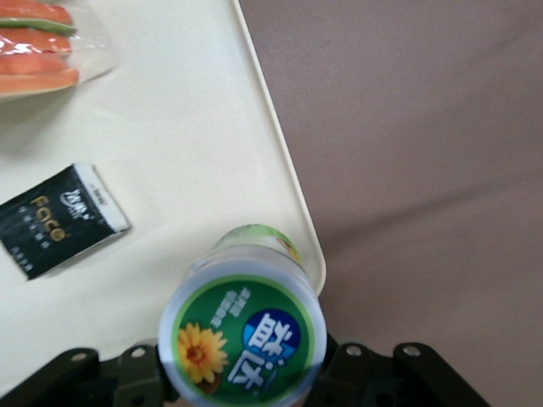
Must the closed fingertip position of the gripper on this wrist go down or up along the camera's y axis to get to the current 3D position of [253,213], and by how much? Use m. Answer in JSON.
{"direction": "up", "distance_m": 0.046}

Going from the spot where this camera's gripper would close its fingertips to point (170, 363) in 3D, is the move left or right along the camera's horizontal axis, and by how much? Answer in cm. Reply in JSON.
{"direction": "left", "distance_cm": 2.2}

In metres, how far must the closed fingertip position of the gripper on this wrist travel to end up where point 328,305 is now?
0.114

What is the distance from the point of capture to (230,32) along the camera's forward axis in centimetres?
22.5

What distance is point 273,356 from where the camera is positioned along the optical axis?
10.2cm

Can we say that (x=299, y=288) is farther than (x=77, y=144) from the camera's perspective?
No

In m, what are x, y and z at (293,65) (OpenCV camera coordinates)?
(0.013, -0.097, 0.229)

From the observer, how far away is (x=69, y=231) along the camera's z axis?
0.215m

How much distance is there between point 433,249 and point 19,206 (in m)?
0.292

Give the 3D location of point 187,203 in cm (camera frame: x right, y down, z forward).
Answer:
(-6.4, -0.1, 24.1)

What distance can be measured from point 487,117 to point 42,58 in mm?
303

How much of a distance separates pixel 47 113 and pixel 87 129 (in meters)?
0.030

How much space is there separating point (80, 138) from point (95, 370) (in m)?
0.189

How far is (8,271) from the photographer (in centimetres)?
24.7

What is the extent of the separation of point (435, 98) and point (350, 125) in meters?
0.063

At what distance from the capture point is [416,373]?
8.9cm

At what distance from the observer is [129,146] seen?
0.235 meters

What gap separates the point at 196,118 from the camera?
9.18 inches

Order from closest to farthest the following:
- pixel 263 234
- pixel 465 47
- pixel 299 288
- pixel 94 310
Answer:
1. pixel 299 288
2. pixel 263 234
3. pixel 465 47
4. pixel 94 310

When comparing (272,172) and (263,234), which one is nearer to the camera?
(263,234)

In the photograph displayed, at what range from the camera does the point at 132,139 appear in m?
0.235

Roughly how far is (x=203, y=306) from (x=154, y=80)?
0.608 feet

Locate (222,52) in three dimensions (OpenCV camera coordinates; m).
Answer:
(-0.037, -0.106, 0.227)

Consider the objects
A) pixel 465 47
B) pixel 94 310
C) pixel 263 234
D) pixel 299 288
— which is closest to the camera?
pixel 299 288

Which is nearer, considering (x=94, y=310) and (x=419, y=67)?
(x=419, y=67)

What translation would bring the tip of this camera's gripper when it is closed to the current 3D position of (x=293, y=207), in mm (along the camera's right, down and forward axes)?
(23, -51, 87)

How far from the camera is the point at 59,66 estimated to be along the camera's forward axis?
0.703 ft
